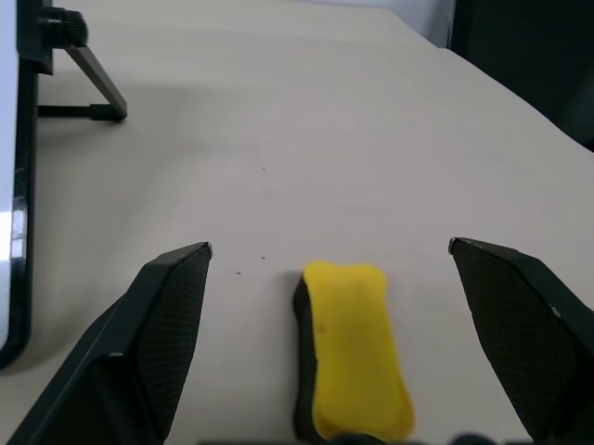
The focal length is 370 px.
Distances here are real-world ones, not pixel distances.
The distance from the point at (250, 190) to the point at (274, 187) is 15 millimetres.
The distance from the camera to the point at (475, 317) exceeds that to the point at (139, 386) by 30 millimetres.
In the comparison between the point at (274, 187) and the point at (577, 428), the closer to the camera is the point at (577, 428).
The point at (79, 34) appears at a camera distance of 146 millimetres.
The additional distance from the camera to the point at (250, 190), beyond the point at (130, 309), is 144 millimetres.
